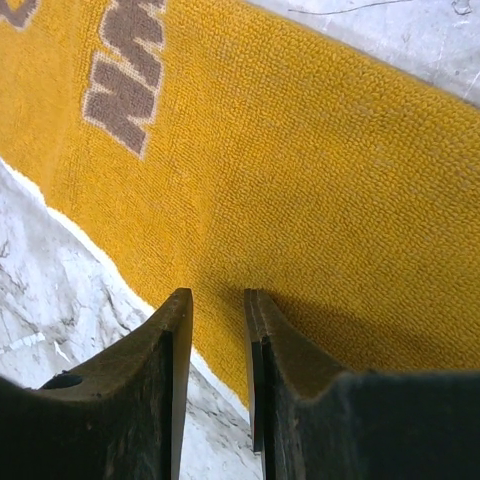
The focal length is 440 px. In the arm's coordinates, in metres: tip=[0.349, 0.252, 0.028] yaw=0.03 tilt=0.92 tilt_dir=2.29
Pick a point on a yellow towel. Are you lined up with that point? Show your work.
Yellow towel: pixel (252, 160)
Spot straight below the gripper: (233, 290)
Gap right in the picture: about 0.010 m
Gap up in the picture: about 0.046 m
Picture right, in the arm's axes = (cos(yaw), sin(yaw)) = (cos(0.03), sin(0.03)) = (1.000, 0.030)
Picture up, in the arm's axes = (-sin(yaw), cos(yaw)) = (-0.030, 1.000)
Move = gap right * picture right + gap up * picture up = 0.010 * (1.000, 0.030) + 0.046 * (-0.030, 1.000) = (0.009, 0.046) m
Target = tip + move = (0.349, 0.252) + (0.009, 0.046) = (0.358, 0.298) m
Length of the move = sqrt(0.009^2 + 0.046^2) = 0.047 m
Lined up (within 0.02 m)? 0.047 >= 0.02, so no
